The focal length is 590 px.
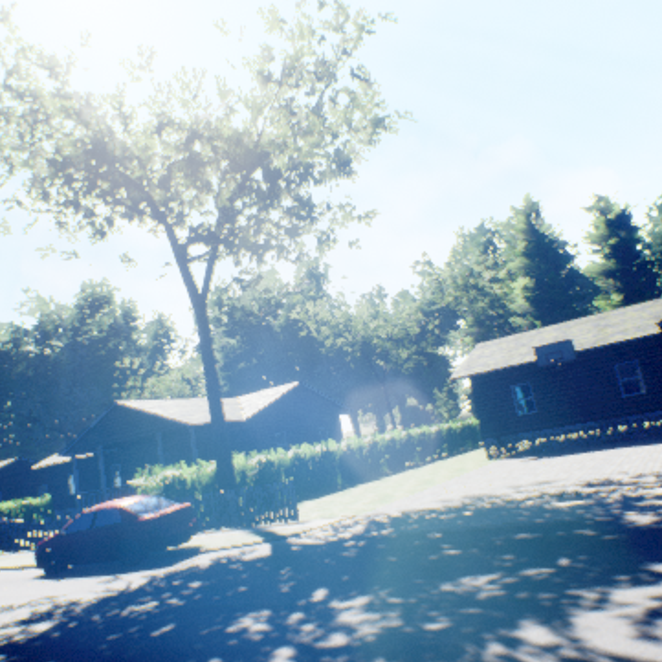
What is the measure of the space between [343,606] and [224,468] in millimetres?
14567

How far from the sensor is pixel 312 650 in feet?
20.4

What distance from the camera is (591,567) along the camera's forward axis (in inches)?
293

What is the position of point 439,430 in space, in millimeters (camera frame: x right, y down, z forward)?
(8056, 7463, 43967)

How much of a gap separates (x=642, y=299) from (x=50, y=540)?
199 ft

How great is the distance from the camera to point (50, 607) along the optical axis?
36.7 ft

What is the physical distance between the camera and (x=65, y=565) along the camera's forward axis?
1610cm

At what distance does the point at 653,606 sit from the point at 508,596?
1.59 meters

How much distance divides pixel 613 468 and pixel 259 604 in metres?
13.0

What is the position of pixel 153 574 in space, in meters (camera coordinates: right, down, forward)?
(-3.96, 5.43, 12.97)

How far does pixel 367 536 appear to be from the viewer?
42.2 ft

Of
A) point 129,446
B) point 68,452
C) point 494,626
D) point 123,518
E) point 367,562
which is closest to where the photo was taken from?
point 494,626

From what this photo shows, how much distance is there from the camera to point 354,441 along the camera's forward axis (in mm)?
33586

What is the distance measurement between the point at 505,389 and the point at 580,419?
3853mm

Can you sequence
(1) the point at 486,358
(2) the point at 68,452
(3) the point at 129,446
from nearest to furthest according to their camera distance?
1. (1) the point at 486,358
2. (2) the point at 68,452
3. (3) the point at 129,446

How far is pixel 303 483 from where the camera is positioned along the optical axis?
1117 inches

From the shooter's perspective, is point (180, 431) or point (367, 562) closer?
point (367, 562)

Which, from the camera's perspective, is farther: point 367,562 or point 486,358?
point 486,358

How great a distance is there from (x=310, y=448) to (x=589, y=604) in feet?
79.3

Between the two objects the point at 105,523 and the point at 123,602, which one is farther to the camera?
the point at 105,523

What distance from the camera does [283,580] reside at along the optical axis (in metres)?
9.89

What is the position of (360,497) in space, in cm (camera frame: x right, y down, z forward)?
(111, 642, 2249)

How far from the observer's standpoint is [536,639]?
5447 mm
